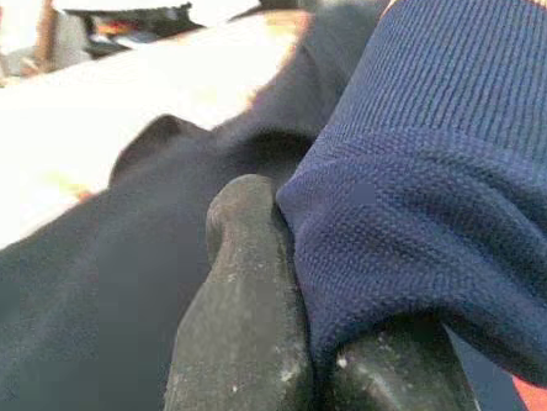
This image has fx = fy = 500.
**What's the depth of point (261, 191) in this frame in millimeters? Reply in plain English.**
From where the picture was taken, point (261, 191) is about 86 millimetres away.

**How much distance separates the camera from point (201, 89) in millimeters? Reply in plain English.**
The distance from the camera to point (201, 89) is 643 millimetres.

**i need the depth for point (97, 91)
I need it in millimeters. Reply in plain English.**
Judging by eye, point (97, 91) is 683 millimetres from the camera.

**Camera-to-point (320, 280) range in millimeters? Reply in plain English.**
Judging by eye, point (320, 280) is 61 millimetres from the camera.

